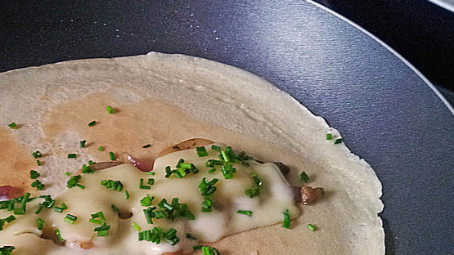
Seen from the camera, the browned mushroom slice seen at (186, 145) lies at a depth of thirty-seven centimetres.
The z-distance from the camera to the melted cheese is thirty-three centimetres.
